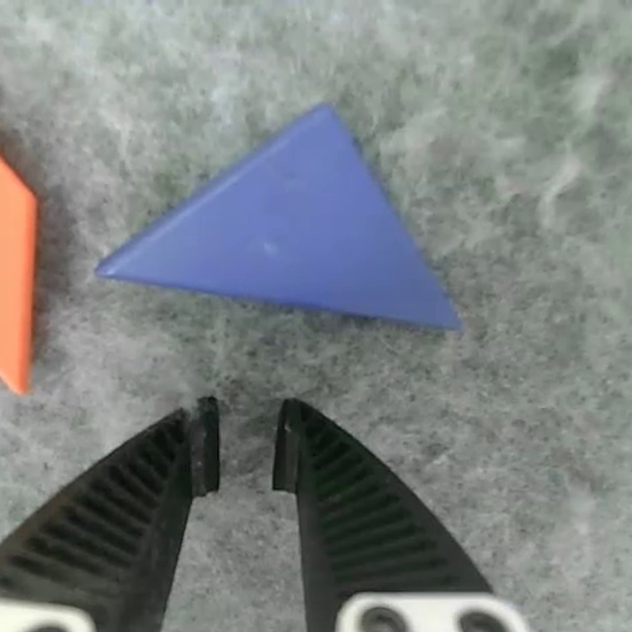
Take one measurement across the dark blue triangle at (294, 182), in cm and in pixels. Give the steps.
Physical size ~ 3.1 cm
Edges: (277, 302), (305, 115)
Apparent size = sqrt((305 - 277)**2 + (302 - 115)**2) = 189 px
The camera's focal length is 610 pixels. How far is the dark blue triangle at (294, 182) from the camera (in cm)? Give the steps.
Distance from the camera = focal length * physical size / apparent size = 610 * 3.1 / 189 = 10.0 cm
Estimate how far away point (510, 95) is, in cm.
11.0
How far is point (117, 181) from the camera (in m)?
0.110
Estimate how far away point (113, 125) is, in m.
0.107
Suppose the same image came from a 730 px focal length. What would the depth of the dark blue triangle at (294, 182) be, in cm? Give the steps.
Distance from the camera = focal length * physical size / apparent size = 730 * 3.1 / 189 = 12.0 cm
